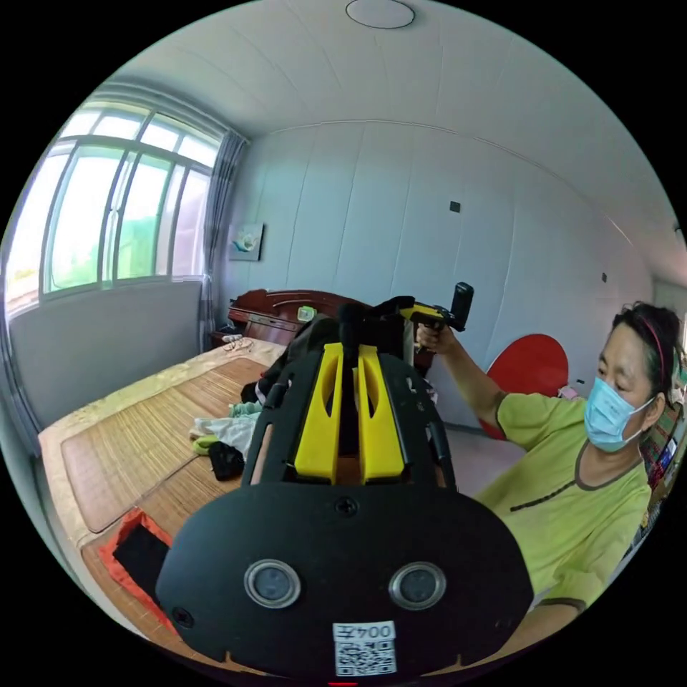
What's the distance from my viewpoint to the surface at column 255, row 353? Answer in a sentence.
The surface at column 255, row 353 appears at a camera distance of 185.8 centimeters.
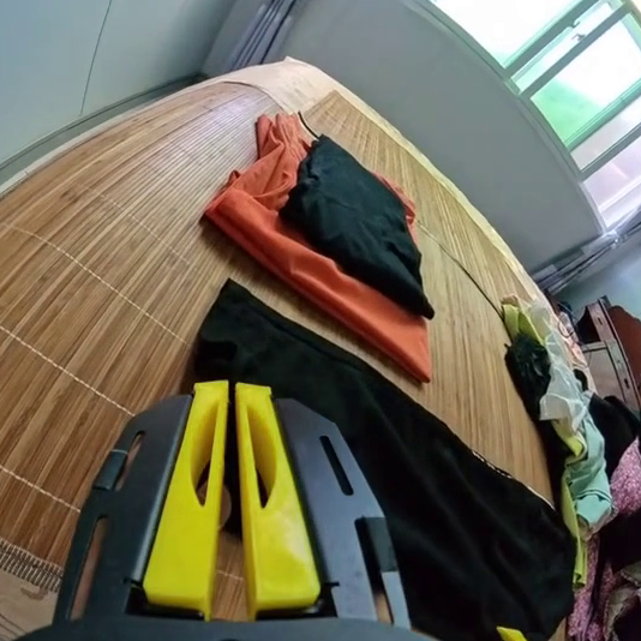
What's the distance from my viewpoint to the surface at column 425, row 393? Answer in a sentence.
The surface at column 425, row 393 appears at a camera distance of 43.0 centimeters.
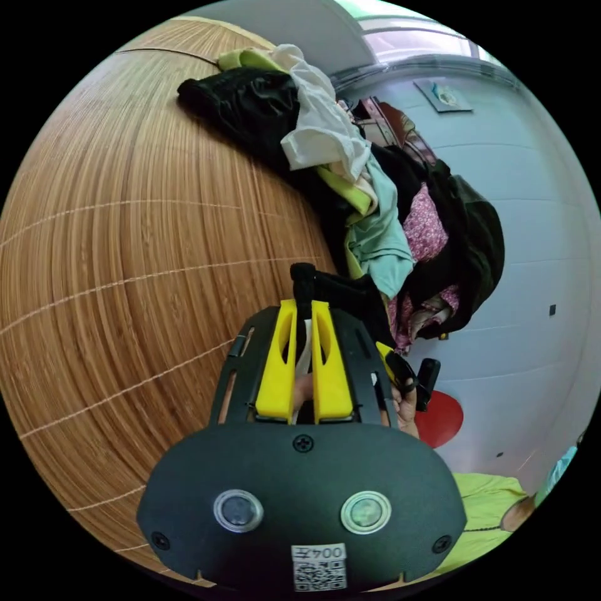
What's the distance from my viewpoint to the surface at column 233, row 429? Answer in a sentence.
The surface at column 233, row 429 appears at a camera distance of 4.8 centimeters.
